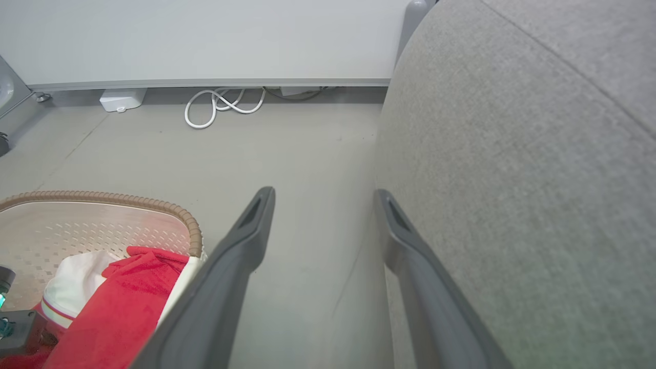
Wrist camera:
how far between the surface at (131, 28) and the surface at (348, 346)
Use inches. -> about 27.8 in
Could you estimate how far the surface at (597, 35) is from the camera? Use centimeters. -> about 10.1 cm
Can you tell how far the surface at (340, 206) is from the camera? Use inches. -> about 18.0 in
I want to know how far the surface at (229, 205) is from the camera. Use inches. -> about 18.1 in
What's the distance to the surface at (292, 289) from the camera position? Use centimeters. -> about 36.5 cm
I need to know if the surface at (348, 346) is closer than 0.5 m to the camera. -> yes
